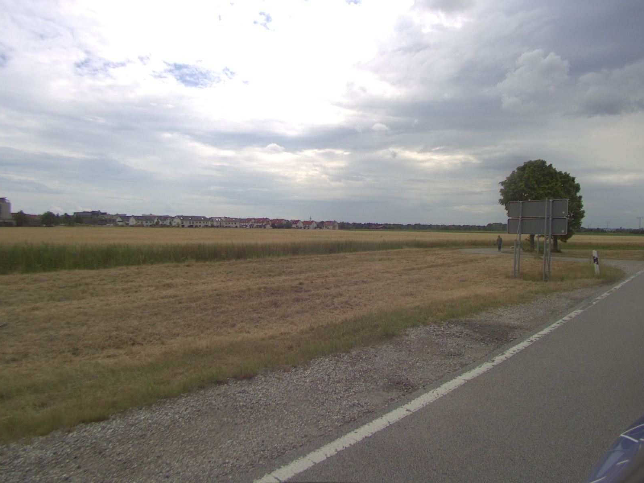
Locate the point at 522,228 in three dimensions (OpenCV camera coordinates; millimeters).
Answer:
(7771, -495, 15718)

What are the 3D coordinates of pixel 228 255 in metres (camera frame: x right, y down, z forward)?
(-5.05, 0.75, 21.35)

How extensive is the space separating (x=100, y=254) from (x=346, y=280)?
10.7 meters

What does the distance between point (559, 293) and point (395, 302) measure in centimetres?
463

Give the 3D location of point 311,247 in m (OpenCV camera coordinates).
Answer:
(-0.73, 0.40, 27.04)

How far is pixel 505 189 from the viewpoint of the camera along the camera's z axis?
37302 mm

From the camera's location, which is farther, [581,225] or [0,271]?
[581,225]

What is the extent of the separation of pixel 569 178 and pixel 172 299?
4354 centimetres

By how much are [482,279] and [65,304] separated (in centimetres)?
1289

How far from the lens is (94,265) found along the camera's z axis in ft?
51.1

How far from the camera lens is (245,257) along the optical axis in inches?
864

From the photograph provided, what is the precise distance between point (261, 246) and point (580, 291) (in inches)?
667

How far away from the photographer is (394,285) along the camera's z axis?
482 inches

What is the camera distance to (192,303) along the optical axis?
857 cm

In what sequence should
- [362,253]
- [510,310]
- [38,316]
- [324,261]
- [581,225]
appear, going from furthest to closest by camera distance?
[581,225]
[362,253]
[324,261]
[510,310]
[38,316]

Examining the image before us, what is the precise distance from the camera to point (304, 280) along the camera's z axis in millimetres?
12962

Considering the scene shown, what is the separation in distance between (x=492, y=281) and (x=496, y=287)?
1.91m

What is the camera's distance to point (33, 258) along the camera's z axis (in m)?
14.6

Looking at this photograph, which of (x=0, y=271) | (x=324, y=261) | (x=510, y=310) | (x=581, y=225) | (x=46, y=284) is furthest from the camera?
(x=581, y=225)

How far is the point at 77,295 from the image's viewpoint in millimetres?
9515

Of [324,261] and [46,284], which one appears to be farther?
[324,261]

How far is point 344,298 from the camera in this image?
9414 mm

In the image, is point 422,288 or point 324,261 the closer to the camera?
point 422,288
